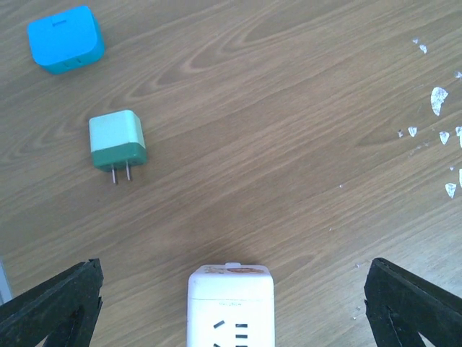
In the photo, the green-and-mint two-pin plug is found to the left of the gripper.
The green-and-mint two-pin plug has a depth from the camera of 23.6 cm.
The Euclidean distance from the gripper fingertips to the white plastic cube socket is 9.6 cm.
